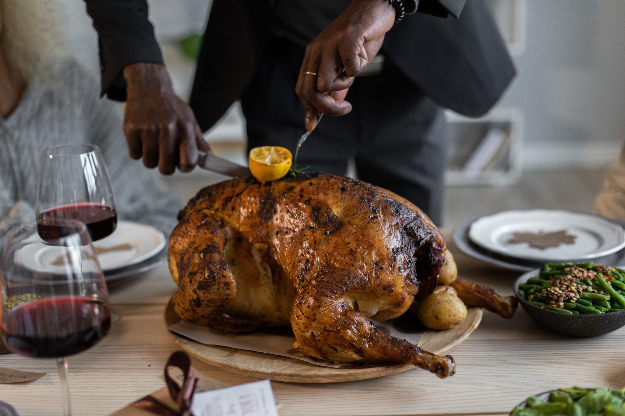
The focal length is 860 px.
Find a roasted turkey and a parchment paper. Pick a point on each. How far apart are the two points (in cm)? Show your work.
Roasted turkey: pixel (314, 266), depth ≈ 97.5 cm
Parchment paper: pixel (287, 337), depth ≈ 102.2 cm
Offset across the image ≈ 9.4 cm
Depth offset = 102.2 - 97.5 = 4.7 cm
Distance = √(offset across the image² + depth offset²) = √(9.4² + 4.7²) = 10.5 cm
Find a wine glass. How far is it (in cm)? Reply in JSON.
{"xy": [74, 191], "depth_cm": 100.9}
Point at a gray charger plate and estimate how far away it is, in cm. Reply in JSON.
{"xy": [137, 267], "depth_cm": 121.0}
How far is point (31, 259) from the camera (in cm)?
81.3
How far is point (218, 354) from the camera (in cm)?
97.0
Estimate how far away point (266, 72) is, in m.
1.465
